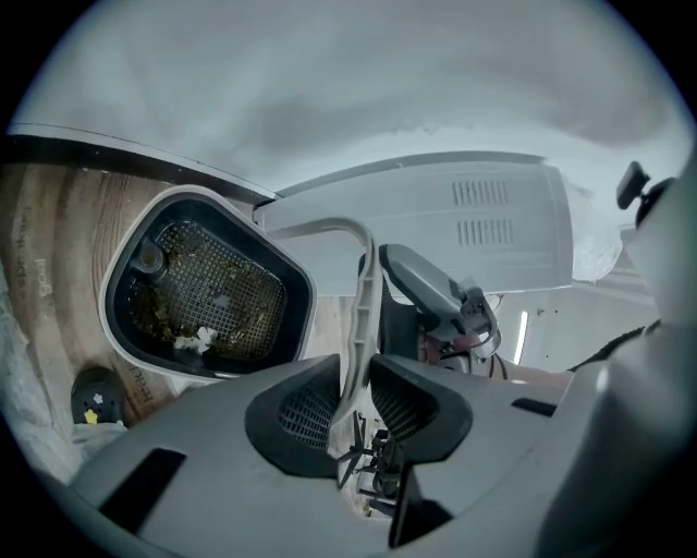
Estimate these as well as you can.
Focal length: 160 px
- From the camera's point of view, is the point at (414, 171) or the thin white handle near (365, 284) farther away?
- the point at (414, 171)
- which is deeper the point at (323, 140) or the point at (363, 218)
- the point at (363, 218)
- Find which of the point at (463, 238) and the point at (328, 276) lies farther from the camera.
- the point at (328, 276)
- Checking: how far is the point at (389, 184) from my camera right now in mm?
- around 303 mm
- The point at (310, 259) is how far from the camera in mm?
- around 386 mm
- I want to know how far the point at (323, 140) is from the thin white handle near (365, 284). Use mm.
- around 271 mm
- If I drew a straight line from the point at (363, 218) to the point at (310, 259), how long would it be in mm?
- around 156 mm
